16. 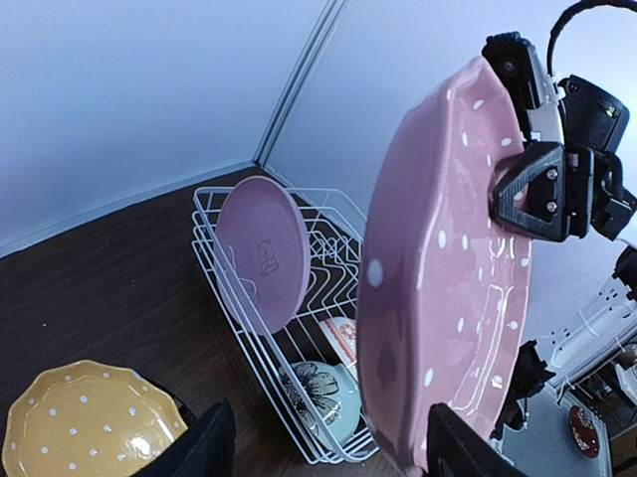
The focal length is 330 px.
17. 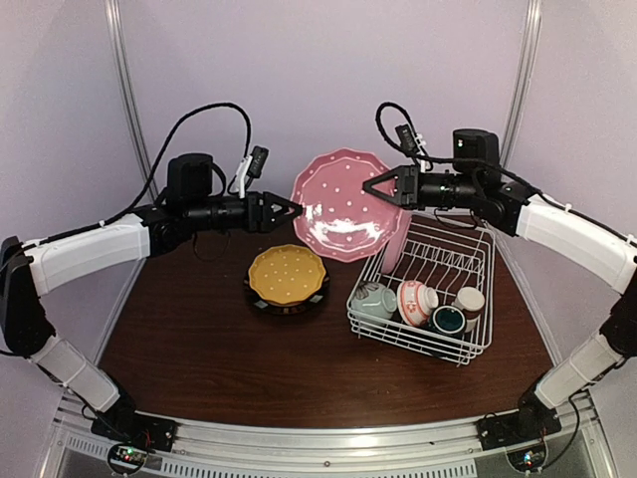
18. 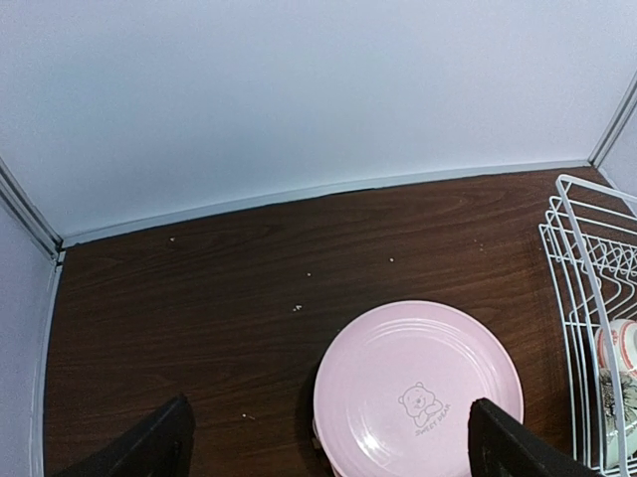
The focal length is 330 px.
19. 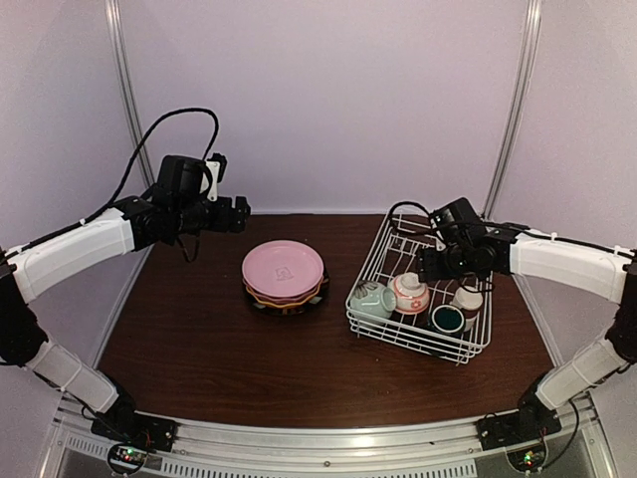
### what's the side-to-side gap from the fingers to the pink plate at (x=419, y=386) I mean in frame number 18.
right 8.4 cm

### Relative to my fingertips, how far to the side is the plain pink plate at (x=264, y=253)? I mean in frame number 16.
left 8.5 cm

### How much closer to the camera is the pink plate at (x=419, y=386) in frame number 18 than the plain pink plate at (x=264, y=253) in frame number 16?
13.4 cm

